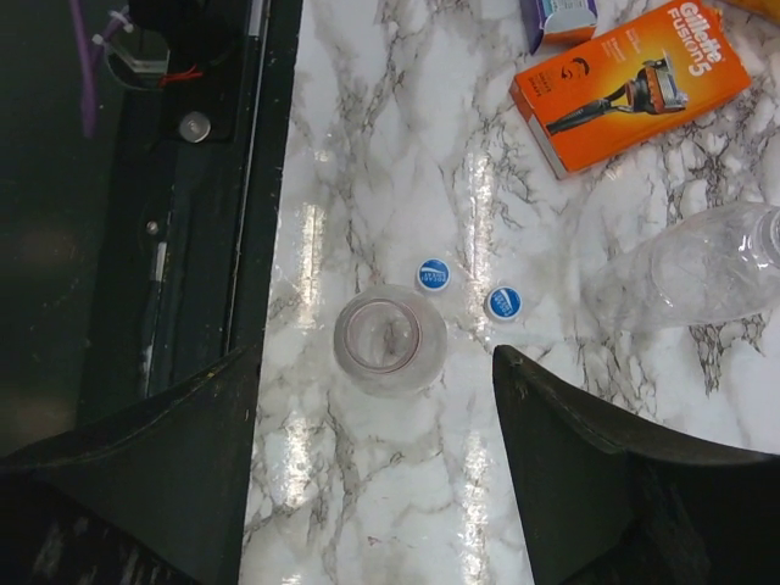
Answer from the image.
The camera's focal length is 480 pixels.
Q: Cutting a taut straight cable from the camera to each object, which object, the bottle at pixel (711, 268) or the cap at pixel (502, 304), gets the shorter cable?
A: the bottle
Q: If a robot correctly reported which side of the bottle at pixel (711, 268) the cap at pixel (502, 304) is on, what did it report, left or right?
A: left
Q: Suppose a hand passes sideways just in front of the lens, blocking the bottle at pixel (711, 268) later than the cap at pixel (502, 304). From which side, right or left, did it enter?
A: left
